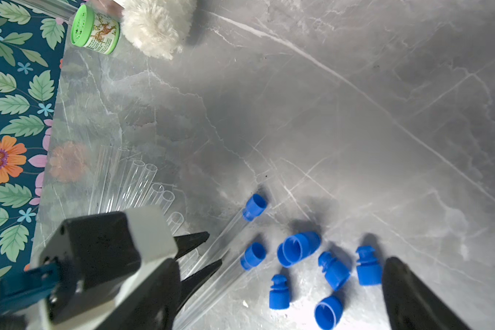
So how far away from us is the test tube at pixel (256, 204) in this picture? 20.9 centimeters
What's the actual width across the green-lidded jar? 8.1 centimeters
